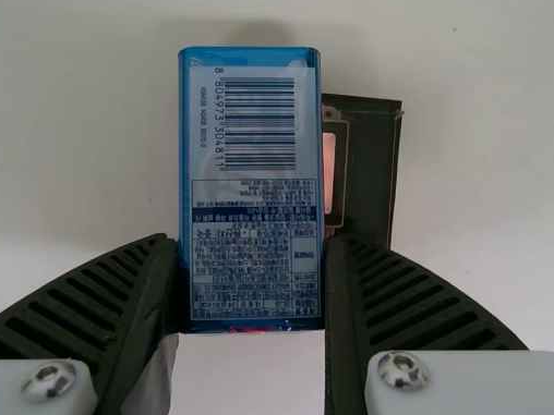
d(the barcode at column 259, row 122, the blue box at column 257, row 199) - 21 mm
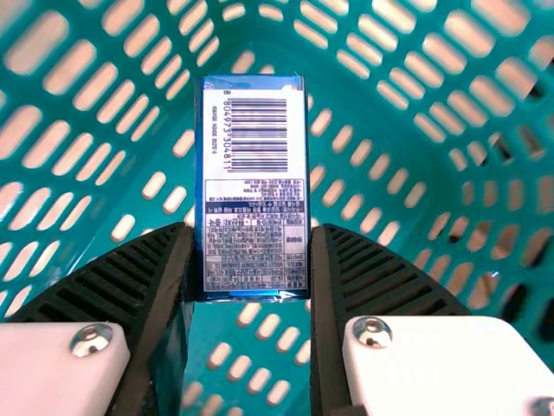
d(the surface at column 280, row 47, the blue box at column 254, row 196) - 171 mm
